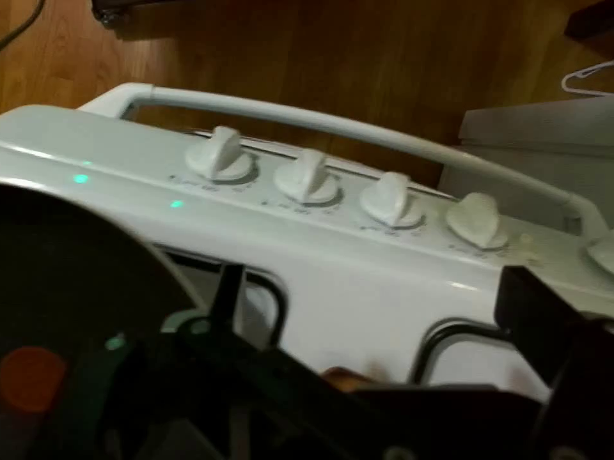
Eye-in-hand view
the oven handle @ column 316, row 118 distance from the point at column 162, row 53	93.2 centimeters
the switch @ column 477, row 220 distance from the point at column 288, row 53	98.8 centimeters
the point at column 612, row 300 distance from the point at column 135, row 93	43.2 centimeters
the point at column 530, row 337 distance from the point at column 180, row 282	16.4 centimeters
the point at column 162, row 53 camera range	120.8 centimeters
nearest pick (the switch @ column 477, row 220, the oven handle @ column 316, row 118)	the switch
